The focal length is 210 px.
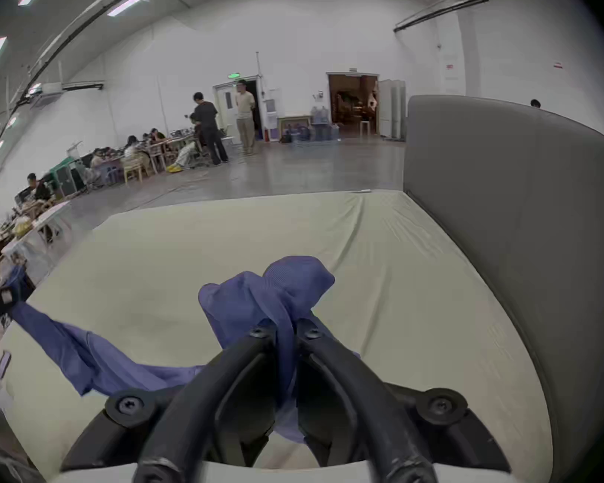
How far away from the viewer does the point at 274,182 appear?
285.8cm

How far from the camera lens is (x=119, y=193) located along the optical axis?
3.47 m

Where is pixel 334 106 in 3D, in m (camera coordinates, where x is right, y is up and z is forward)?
(1.130, 4.376, 5.942)

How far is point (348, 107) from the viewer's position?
599.9 cm

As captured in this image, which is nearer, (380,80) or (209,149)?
(209,149)

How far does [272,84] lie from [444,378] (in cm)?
699.4

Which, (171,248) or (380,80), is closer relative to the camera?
(171,248)

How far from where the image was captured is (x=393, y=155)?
3.98 m

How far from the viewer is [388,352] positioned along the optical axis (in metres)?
0.39

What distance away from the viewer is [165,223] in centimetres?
93.7

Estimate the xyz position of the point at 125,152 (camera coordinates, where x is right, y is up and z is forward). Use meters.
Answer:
(-4.108, 2.049, 3.471)

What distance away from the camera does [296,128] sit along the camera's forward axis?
215.54 inches

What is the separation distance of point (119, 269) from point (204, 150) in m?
4.20

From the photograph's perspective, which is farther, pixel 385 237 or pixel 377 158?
pixel 377 158

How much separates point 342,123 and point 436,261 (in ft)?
23.18

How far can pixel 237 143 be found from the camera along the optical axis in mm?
5946

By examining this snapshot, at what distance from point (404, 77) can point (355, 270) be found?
756.0 centimetres

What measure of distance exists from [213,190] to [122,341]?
2.72 metres

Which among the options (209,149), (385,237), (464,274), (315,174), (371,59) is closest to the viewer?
(464,274)

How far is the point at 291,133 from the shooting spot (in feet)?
18.02

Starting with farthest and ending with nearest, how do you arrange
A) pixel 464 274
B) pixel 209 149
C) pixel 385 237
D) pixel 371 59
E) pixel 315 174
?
pixel 371 59
pixel 209 149
pixel 315 174
pixel 385 237
pixel 464 274

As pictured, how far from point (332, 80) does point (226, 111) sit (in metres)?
3.48

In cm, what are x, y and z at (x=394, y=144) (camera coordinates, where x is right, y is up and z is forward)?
(253.5, 256.0, 497.2)
